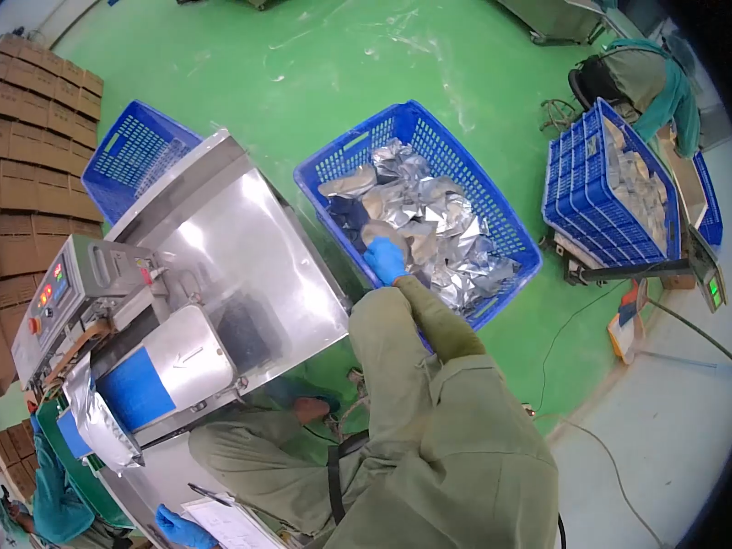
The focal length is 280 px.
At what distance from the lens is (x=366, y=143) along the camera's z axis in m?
0.77

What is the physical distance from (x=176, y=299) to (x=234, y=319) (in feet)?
0.51

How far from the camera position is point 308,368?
98.9 centimetres

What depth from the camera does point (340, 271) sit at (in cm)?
103.9

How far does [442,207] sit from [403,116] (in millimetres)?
294

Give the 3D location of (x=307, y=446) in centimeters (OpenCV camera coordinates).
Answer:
(-21.0, 66.1, 92.2)

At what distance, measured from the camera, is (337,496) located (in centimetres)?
43.9

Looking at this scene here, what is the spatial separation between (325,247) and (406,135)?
49.4 centimetres

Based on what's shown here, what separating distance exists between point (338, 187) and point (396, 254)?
0.33 m

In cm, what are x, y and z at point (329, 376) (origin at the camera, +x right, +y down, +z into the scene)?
(-12.8, 37.6, 98.9)

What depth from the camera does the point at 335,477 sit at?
48.3cm

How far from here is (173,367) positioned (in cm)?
38.8

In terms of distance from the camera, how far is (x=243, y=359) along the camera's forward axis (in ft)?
1.73

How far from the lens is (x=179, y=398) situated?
38.8cm

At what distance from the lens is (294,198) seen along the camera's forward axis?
102.9 centimetres

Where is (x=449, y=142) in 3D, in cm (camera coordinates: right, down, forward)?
(24.0, -36.2, 69.5)

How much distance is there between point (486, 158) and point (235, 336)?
1.17 m
